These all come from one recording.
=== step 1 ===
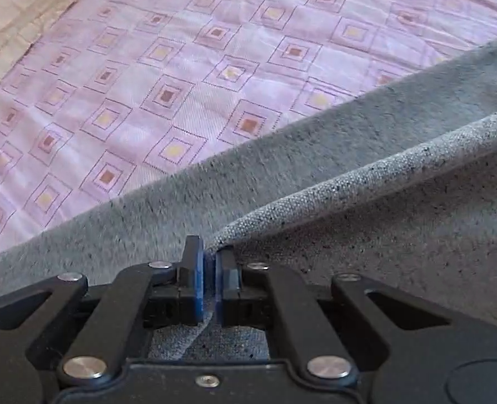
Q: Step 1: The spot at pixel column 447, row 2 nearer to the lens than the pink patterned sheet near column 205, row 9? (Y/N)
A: Y.
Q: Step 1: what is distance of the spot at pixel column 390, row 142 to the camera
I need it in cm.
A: 26 cm.
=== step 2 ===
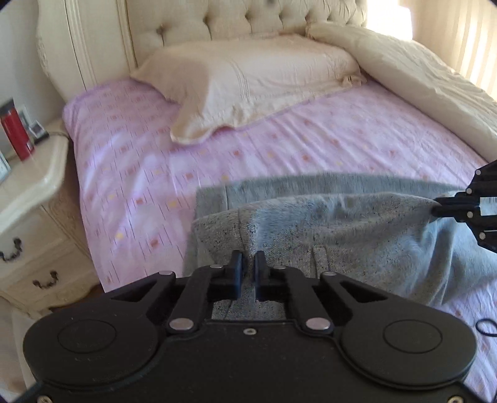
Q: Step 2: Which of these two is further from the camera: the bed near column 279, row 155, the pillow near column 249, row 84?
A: The pillow.
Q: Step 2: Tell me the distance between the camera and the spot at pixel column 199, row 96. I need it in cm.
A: 40 cm.
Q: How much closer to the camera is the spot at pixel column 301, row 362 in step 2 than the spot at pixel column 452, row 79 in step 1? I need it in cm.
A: 23 cm.
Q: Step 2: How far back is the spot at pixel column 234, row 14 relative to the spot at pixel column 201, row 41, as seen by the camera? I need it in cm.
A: 9 cm.
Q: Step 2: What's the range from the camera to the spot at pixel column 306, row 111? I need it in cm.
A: 48 cm.
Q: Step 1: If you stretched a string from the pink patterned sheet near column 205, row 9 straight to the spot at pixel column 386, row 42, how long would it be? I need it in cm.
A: 19 cm.
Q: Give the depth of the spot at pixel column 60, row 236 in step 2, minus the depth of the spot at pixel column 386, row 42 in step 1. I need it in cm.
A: 11 cm.
